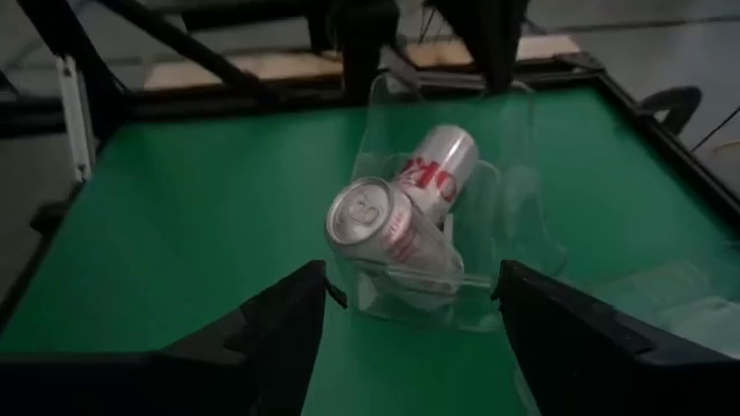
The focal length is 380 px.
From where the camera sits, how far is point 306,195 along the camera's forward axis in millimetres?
448

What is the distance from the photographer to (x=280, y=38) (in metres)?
0.78

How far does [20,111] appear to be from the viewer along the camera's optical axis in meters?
0.56

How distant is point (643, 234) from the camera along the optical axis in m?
0.40

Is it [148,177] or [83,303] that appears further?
[148,177]

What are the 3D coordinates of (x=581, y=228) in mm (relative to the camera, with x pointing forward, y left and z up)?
(407, -225, -18)

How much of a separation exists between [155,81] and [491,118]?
543mm

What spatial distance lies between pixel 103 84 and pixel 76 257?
247mm

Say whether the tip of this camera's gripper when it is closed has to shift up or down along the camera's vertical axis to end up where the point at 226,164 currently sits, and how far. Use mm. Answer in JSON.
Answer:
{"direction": "up", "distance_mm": 79}

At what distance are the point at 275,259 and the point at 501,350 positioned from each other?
23.3 cm

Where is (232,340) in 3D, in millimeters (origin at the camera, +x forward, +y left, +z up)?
(62, 23, -21)

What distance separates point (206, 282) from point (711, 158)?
0.62 meters

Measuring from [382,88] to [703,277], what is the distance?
440 millimetres

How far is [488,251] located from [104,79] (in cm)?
53.8

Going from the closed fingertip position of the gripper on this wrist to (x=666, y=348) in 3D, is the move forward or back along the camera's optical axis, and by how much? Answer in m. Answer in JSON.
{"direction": "back", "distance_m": 0.050}

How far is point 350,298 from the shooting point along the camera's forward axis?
1.169 ft

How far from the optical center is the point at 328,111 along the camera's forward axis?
1.836 ft

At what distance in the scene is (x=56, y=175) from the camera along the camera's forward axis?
489 millimetres

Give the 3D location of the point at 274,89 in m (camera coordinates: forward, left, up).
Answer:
(0.553, 0.146, 0.180)

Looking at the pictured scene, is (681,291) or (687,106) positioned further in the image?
(687,106)

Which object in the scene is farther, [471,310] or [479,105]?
[479,105]

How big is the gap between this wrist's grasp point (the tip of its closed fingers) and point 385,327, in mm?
245

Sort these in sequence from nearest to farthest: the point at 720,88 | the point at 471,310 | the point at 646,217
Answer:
the point at 471,310
the point at 646,217
the point at 720,88

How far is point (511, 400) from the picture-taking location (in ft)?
0.97

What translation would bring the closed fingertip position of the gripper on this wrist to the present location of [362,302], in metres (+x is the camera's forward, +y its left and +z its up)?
(0.238, 0.021, -0.065)

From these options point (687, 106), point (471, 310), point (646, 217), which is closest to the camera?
point (471, 310)

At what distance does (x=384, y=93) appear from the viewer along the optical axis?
55.7 centimetres
